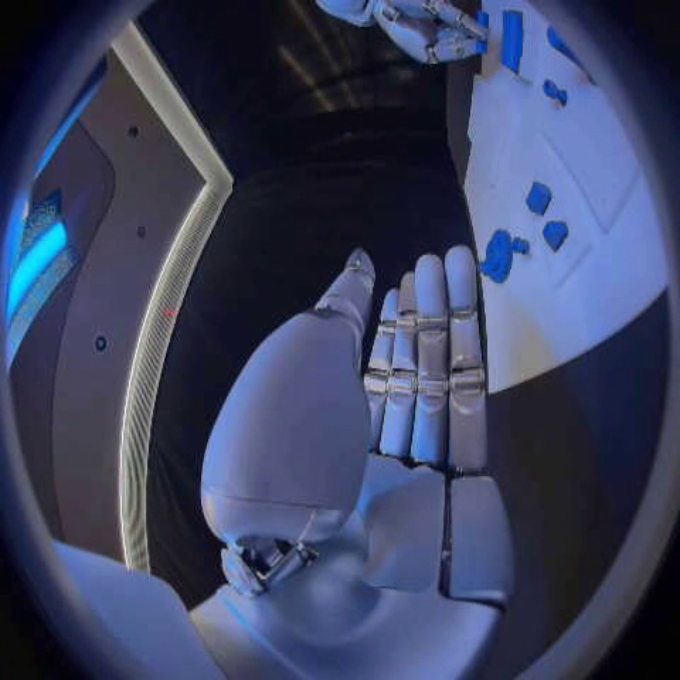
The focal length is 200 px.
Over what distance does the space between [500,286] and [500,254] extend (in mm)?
45

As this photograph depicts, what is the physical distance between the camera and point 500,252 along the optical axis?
0.614 ft

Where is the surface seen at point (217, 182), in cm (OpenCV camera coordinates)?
(-105.5, -109.0, 123.8)

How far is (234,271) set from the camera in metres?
0.985

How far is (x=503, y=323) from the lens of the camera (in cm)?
21.0

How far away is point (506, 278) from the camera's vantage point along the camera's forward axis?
7.68 inches

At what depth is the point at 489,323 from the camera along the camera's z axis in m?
0.257

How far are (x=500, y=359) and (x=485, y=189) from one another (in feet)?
0.748

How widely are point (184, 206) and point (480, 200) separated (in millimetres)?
1870

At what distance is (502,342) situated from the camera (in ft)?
0.702

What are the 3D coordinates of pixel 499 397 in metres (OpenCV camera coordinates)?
(0.226, 0.064, 0.213)

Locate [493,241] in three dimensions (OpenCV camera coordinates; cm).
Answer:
(21.0, -10.9, 20.0)

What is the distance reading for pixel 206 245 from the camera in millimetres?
1263

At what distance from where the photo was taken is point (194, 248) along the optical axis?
1230 mm

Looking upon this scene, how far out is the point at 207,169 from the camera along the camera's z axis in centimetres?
113.8
